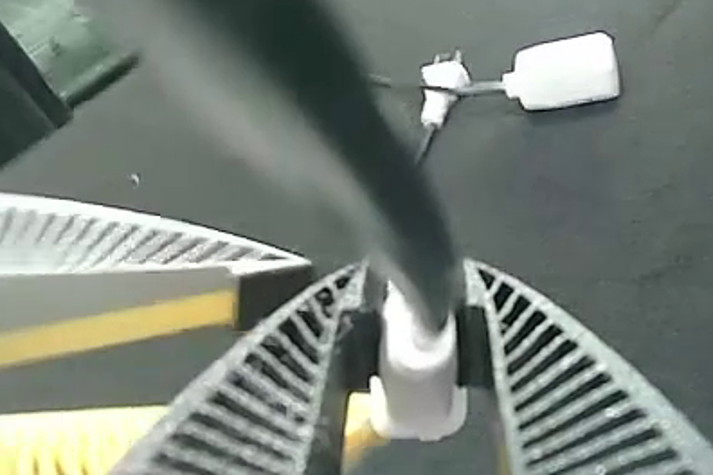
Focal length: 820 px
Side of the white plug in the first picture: right.
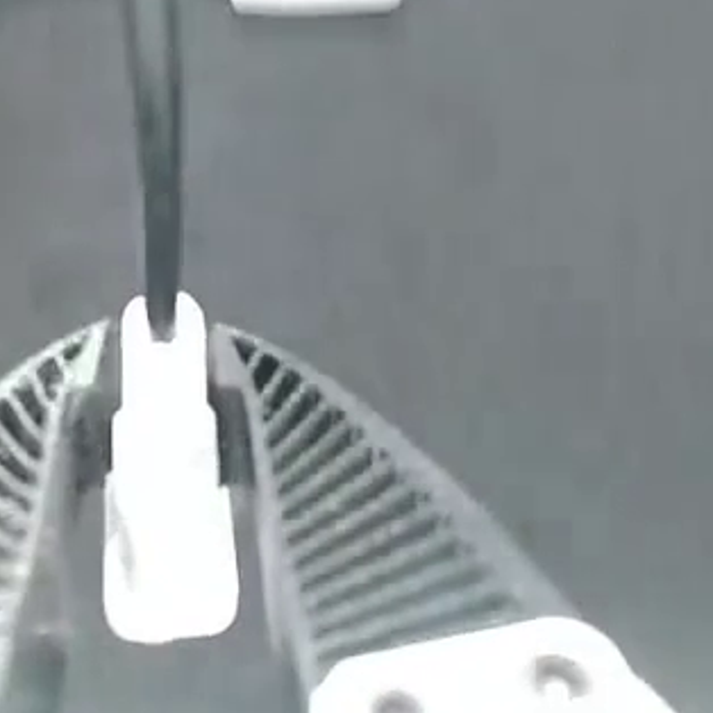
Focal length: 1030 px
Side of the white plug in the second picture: left.
